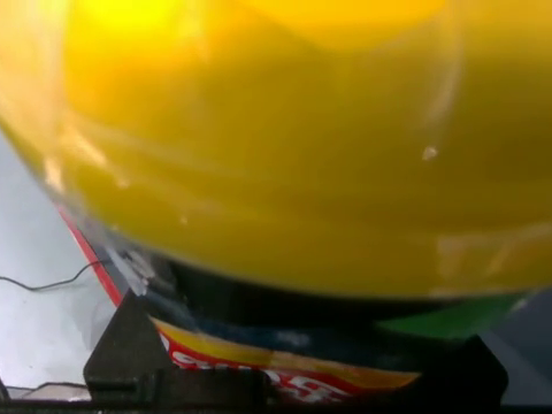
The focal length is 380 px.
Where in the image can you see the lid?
(312, 137)

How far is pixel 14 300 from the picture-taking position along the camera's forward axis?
110.4cm

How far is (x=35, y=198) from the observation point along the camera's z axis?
1281mm

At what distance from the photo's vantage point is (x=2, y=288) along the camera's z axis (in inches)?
44.07

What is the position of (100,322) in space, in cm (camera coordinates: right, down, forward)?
(-53.1, 35.1, 110.0)

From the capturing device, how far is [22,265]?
115.7 cm

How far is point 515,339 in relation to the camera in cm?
31.1

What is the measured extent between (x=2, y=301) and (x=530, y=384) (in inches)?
51.96

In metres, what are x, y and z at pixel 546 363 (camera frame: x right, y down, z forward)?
(0.201, 0.117, 0.303)

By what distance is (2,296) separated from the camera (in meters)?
1.11

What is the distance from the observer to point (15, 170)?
133.1 centimetres

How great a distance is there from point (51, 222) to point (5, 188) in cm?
24.8

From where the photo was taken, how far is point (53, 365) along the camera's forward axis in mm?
1027
